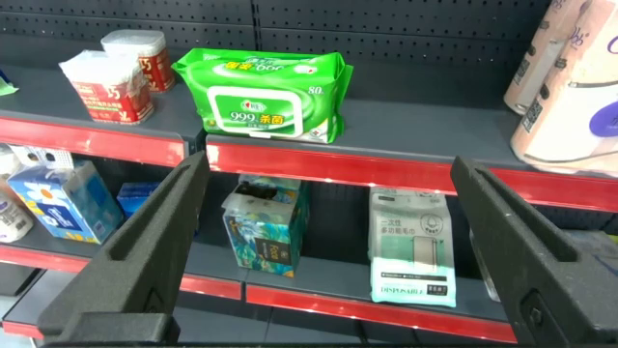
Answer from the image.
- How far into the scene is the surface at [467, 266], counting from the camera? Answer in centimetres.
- 74.9 centimetres
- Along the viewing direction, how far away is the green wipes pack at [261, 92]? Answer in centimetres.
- 36.0 centimetres
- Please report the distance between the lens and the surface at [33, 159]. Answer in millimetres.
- 658 millimetres
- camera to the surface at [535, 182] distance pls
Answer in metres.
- 0.392 metres
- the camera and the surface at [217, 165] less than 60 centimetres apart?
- Yes
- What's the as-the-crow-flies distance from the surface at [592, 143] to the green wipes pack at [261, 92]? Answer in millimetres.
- 373 millimetres
